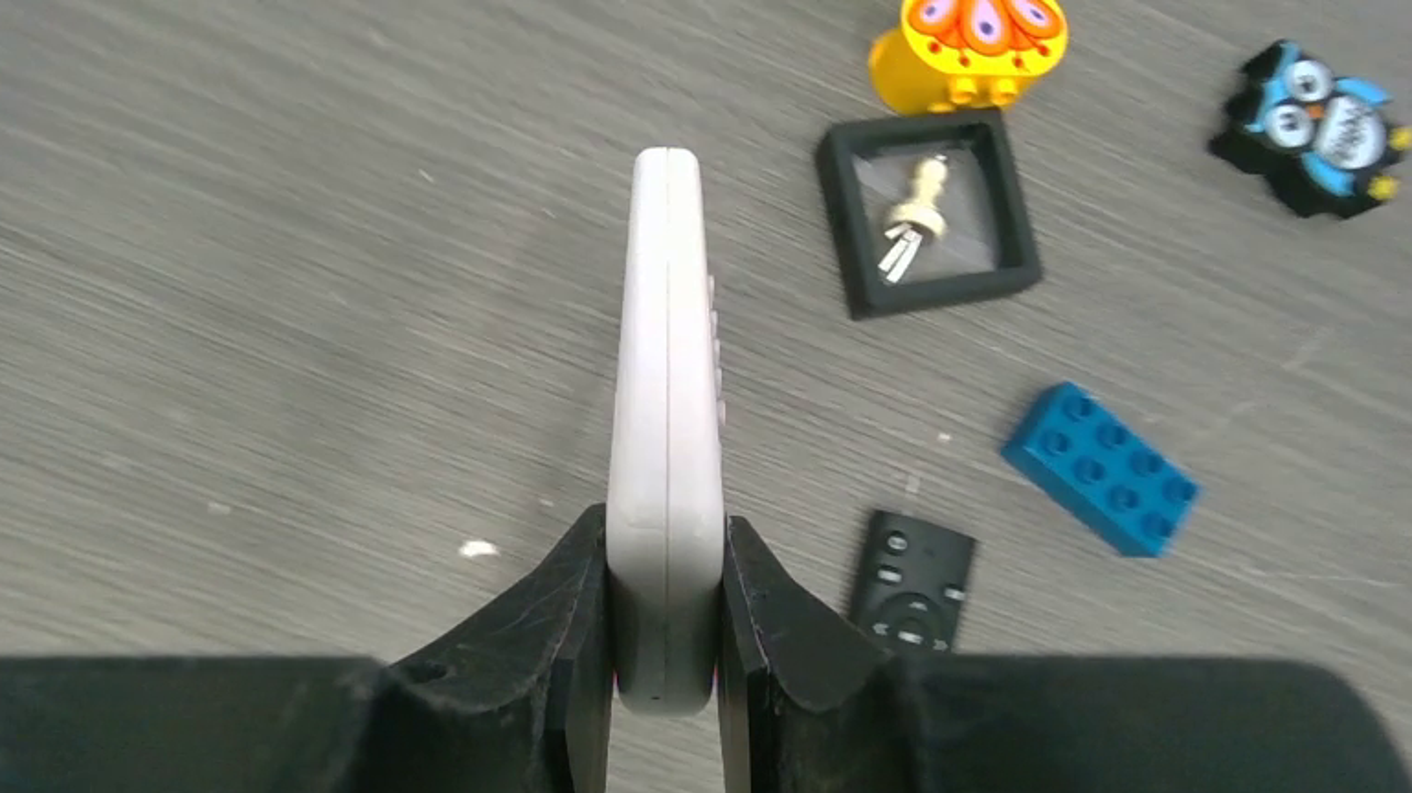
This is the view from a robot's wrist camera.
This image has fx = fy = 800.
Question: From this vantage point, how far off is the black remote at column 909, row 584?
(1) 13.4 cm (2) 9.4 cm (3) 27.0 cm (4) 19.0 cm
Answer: 3

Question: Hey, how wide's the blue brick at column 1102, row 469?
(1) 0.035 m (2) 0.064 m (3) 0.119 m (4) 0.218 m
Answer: 1

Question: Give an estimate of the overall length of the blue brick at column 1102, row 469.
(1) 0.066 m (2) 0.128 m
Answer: 1

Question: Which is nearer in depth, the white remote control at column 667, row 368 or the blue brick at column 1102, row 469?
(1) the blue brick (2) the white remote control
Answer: 2

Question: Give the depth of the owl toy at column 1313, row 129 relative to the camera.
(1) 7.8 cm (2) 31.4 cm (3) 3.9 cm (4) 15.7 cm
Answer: 2

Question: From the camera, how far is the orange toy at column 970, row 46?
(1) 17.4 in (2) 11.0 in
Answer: 2

